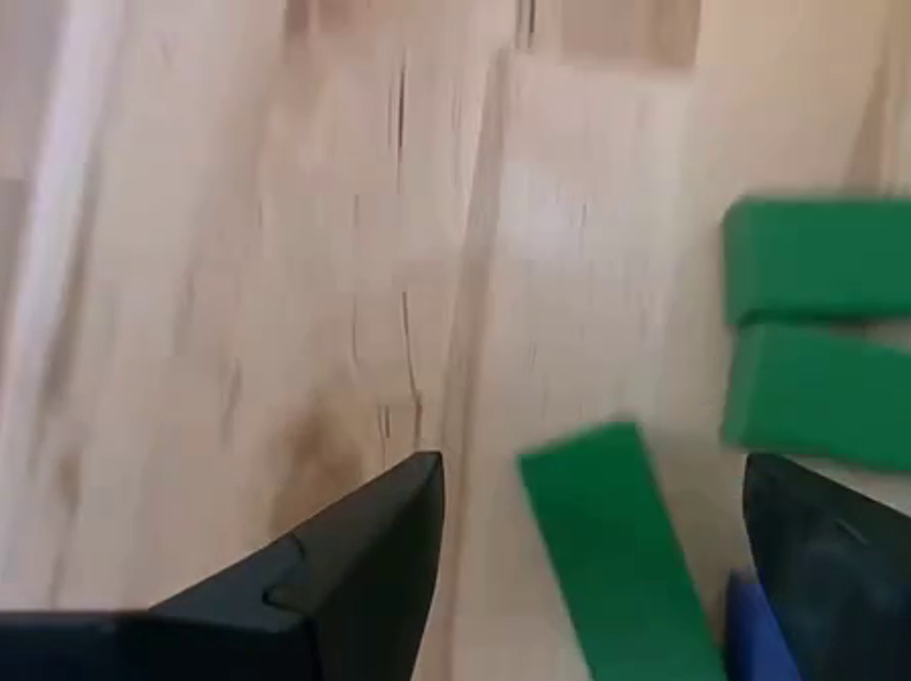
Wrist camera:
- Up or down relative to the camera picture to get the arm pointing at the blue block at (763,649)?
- Down.
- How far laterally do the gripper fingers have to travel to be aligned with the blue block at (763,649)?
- 3.2 cm to the right.
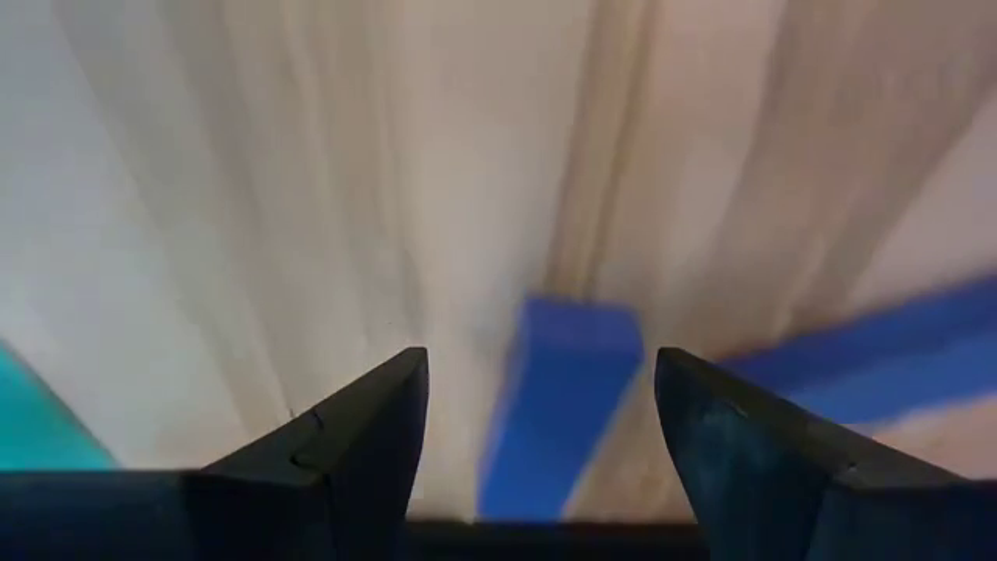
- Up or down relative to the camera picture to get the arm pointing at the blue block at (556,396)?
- Down.
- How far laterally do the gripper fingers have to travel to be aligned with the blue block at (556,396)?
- 0.3 cm to the right.
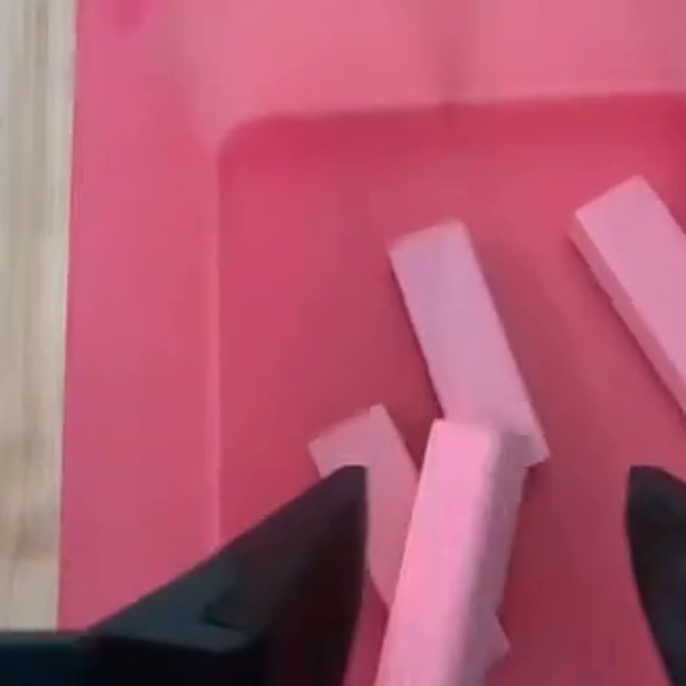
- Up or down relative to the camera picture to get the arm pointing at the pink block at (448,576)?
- Down.
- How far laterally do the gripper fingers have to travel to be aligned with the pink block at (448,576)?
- 0.8 cm to the left.
